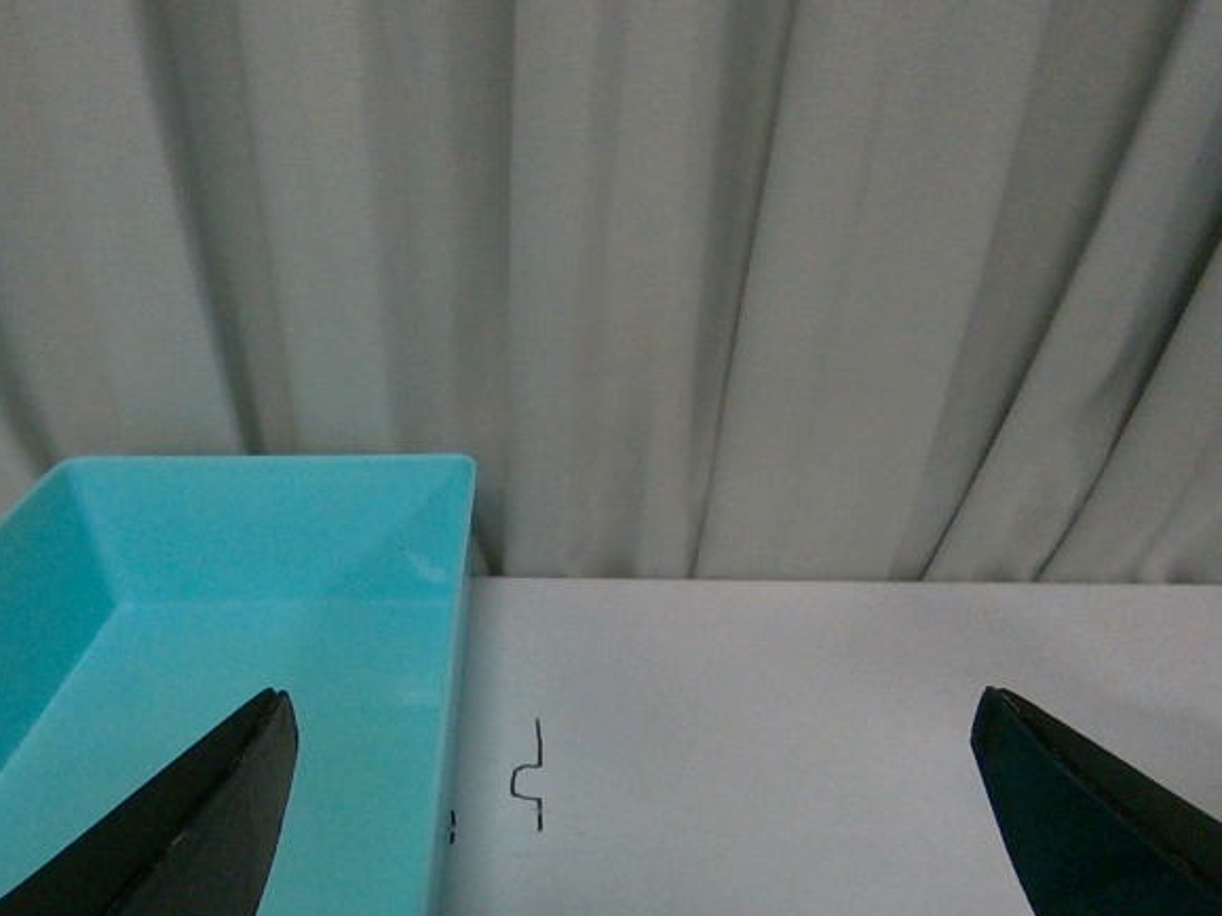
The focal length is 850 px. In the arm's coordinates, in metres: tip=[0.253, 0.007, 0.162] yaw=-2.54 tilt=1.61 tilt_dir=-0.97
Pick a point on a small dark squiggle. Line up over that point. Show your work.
Small dark squiggle: at (541, 739)
Going straight down, the gripper lands: below the image
Offset right in the image: about -0.007 m
Offset up in the image: about 0.260 m
Image right, in the arm's axes = (cos(yaw), sin(yaw)) = (cos(-2.54), sin(-2.54)) = (-0.824, -0.566)
Image up, in the arm's axes = (-sin(yaw), cos(yaw)) = (0.566, -0.824)
Move = offset right * image right + offset up * image up = -0.007 * (-0.824, -0.566) + 0.260 * (0.566, -0.824) = (0.153, -0.210) m
Goal = tip + move = (0.253, 0.007) + (0.153, -0.210) = (0.406, -0.203) m
Length of the move = sqrt(0.153^2 + (-0.210)^2) = 0.260 m
Lined up before moving (within 0.02 m)? 0.260 >= 0.02, so no
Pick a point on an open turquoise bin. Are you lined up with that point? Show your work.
Open turquoise bin: at (148, 676)
Going straight down, the gripper lands: below the image
Offset right in the image: about -0.229 m
Offset up in the image: about 0.299 m
Image right, in the arm's axes = (cos(yaw), sin(yaw)) = (cos(-2.54), sin(-2.54)) = (-0.824, -0.566)
Image up, in the arm's axes = (-sin(yaw), cos(yaw)) = (0.566, -0.824)
Move = offset right * image right + offset up * image up = -0.229 * (-0.824, -0.566) + 0.299 * (0.566, -0.824) = (0.358, -0.117) m
Goal = tip + move = (0.253, 0.007) + (0.358, -0.117) = (0.611, -0.110) m
Length of the move = sqrt(0.358^2 + (-0.117)^2) = 0.377 m
Lined up (within 0.02 m)? 0.377 >= 0.02, so no
